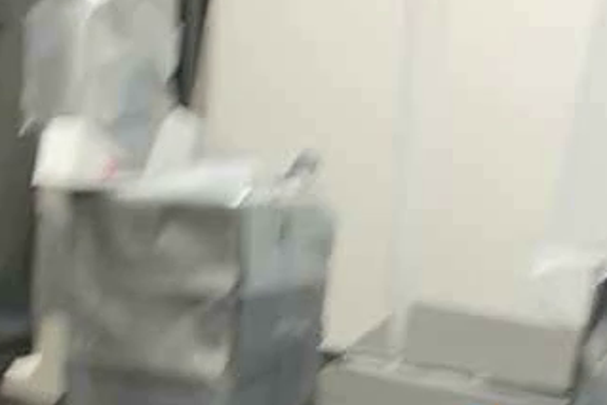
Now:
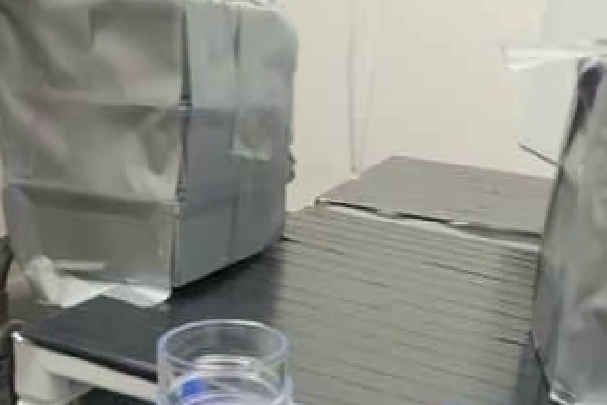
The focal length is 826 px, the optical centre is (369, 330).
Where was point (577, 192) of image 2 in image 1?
[598, 387]
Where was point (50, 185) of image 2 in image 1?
[108, 360]
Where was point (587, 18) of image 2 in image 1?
[597, 199]
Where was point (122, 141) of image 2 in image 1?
[179, 323]
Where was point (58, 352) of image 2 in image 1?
out of view
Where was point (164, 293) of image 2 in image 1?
out of view
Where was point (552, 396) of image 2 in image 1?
out of view
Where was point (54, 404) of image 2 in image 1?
out of view
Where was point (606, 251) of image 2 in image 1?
out of view
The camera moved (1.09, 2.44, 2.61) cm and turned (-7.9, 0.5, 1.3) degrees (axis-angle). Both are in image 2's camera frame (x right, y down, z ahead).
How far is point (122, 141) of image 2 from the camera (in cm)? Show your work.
Match in image 1: (179, 323)
Lens distortion: small
Corrected for the turn = (179, 323) rotated by (7.9, -0.5, -1.3) degrees = (168, 213)
Parallax in y = 213 - 141 = 72 px
Pixels from centre = 213 - 330 = -117 px
Depth = (focal length × move down - pixels from centre × move ahead) / parallax = (826 × 2.44 - (-117) × 2.61) / 72 = (2015.44 - (-305.37)) / 72 = 2320.81 / 72 = 32.2 cm
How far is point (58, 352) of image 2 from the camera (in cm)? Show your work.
Match in image 1: out of view, so can't triangulate
Depth by eye ≈ 28.9 cm
